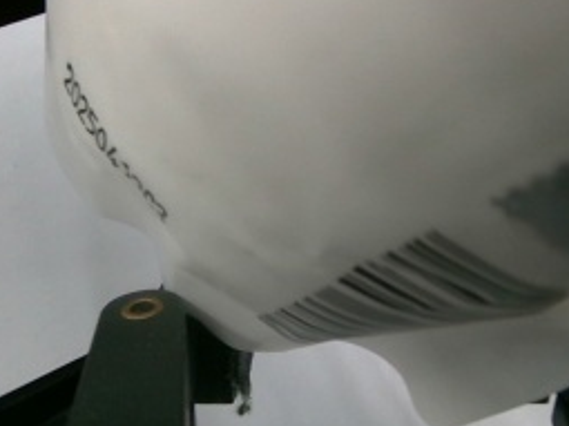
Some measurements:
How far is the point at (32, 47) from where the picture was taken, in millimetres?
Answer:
312 mm
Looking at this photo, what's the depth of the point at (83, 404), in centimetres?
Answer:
5.6 cm
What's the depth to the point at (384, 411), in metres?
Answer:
0.141 m
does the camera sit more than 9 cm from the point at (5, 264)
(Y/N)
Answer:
Y
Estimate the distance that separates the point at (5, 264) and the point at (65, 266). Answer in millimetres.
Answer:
27 mm
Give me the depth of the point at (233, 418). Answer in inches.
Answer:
5.8 in
